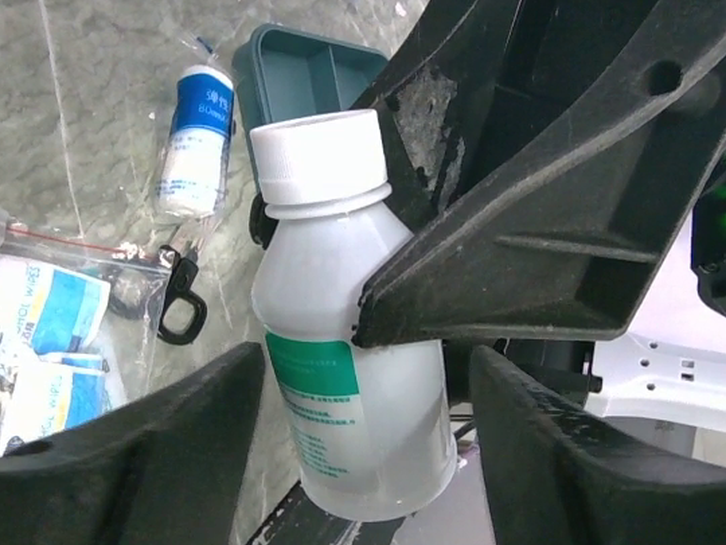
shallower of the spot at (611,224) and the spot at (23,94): The spot at (611,224).
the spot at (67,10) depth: 28 cm.
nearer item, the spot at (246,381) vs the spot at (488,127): The spot at (246,381).
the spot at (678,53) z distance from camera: 10 cm.
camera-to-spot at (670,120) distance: 12 cm.
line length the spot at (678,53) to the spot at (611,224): 4 cm.
